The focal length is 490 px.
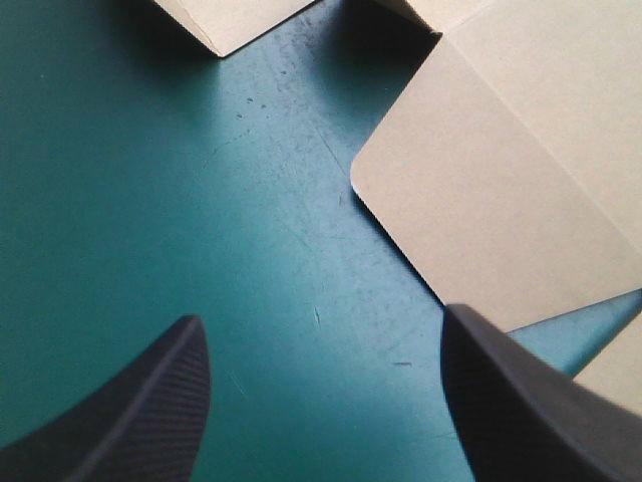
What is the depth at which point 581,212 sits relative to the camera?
0.28m

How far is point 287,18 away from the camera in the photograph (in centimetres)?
34.1

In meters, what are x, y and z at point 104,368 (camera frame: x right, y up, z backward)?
(-0.114, -0.082, -0.269)

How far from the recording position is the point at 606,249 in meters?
0.27

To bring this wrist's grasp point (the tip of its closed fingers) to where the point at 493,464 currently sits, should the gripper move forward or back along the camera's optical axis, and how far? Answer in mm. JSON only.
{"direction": "back", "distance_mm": 29}

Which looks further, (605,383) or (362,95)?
(362,95)

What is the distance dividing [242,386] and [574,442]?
0.22m

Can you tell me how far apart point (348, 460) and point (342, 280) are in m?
0.09

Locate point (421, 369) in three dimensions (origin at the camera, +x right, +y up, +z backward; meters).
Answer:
(0.054, -0.079, -0.257)

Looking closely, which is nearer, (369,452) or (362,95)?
(369,452)

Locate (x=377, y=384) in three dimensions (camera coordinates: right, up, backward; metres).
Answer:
(0.031, -0.086, -0.256)

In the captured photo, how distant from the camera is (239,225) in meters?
0.29

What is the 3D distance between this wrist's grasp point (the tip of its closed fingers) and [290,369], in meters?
0.15

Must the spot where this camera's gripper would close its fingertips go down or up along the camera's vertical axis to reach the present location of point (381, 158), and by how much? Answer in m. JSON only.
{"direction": "up", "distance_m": 0.066}

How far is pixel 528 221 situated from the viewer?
10.98 inches

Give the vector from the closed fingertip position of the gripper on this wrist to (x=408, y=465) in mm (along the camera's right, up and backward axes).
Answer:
(43, -89, -123)

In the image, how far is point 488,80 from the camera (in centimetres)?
31.2

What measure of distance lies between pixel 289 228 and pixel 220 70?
0.396 feet

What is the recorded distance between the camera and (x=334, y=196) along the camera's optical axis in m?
0.29

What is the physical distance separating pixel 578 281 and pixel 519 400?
8.54 inches

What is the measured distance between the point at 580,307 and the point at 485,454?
19.7cm

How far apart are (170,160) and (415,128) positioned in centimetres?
15.3

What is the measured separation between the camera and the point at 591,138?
29.3 centimetres

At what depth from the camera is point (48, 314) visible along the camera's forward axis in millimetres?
281
